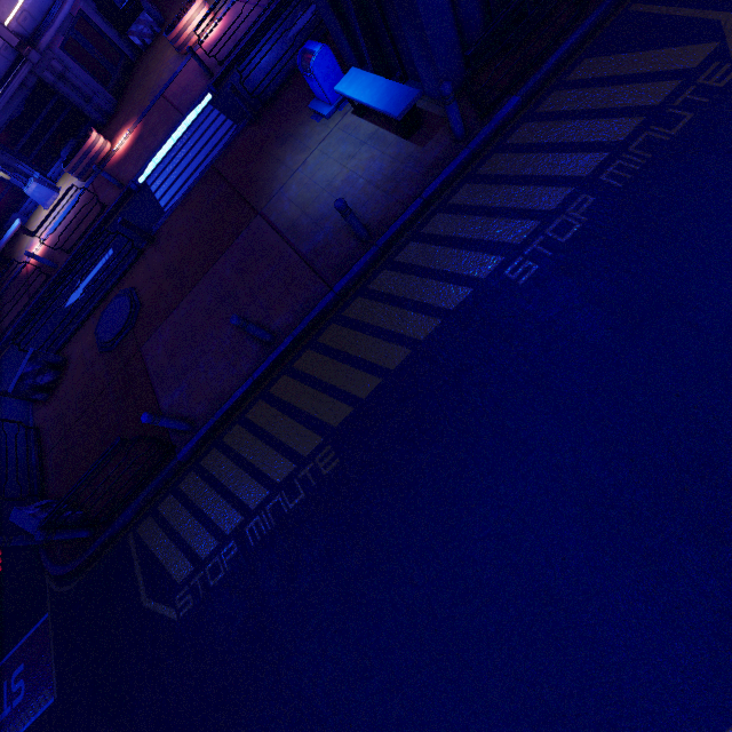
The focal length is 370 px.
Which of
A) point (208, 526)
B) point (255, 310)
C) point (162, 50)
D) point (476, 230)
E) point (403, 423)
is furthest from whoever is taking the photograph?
point (162, 50)

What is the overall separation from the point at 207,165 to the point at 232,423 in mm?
8943

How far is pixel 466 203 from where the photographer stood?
6848 mm

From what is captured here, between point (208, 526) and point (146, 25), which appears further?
point (146, 25)

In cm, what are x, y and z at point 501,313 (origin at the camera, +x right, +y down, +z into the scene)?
(216, -83, 584)

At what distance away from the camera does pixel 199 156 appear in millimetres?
12734

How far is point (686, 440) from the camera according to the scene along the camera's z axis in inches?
169

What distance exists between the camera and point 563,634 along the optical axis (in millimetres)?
4258

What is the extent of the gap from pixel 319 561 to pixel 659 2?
11.1m

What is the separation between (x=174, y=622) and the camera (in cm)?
688

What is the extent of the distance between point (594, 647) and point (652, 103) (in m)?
7.76

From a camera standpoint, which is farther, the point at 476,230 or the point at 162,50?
the point at 162,50

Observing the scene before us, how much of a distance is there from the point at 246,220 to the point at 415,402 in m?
7.05

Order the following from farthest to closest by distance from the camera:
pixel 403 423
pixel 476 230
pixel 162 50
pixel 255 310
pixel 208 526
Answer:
pixel 162 50
pixel 255 310
pixel 208 526
pixel 476 230
pixel 403 423

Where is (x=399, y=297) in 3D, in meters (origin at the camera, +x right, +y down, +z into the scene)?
(0.63, -1.28, 6.86)

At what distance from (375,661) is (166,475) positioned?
568 cm

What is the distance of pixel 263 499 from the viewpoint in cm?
684

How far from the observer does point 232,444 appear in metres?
7.65

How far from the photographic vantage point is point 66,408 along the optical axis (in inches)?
433

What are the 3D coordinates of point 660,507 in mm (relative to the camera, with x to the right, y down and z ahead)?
(3392, 1627, 4215)

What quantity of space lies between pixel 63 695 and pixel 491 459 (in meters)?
10.1

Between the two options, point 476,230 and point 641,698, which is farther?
point 476,230

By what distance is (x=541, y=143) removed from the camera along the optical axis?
650cm
